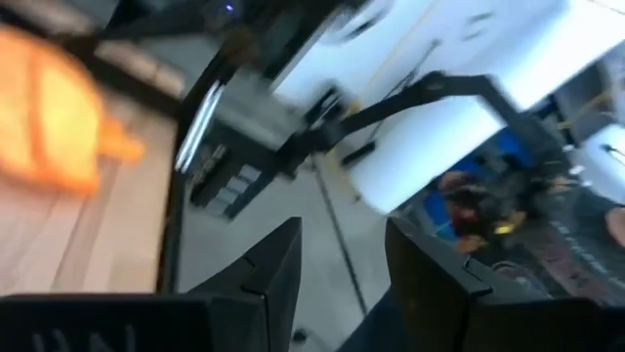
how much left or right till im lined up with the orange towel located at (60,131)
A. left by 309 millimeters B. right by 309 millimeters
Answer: A
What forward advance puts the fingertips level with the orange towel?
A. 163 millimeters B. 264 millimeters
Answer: B
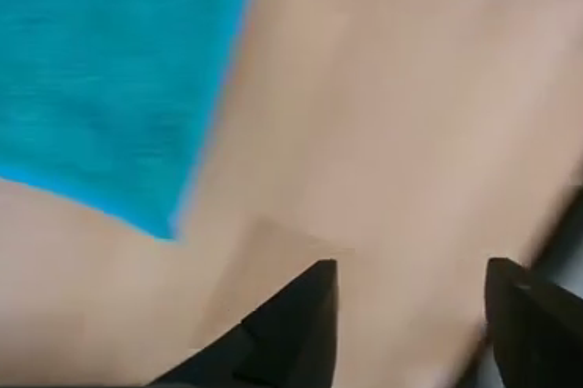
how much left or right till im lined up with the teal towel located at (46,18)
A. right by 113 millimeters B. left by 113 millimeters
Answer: B
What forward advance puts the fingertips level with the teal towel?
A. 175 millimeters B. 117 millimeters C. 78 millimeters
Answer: C
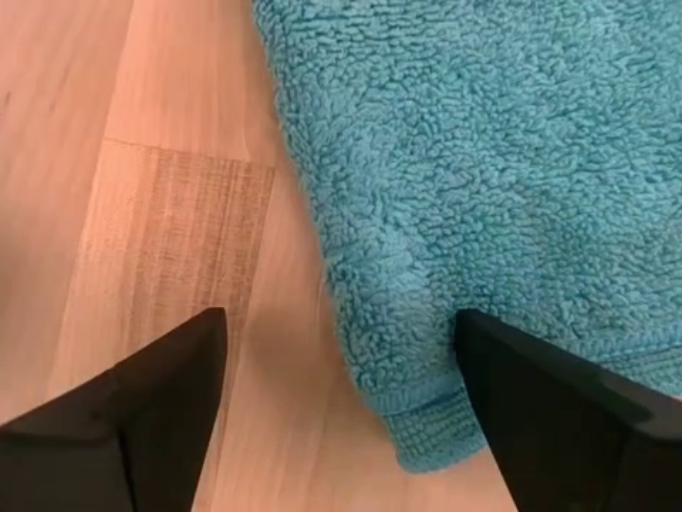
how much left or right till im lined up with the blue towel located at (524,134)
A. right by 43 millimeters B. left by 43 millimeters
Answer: A
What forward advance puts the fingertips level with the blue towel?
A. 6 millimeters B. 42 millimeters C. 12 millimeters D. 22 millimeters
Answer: D
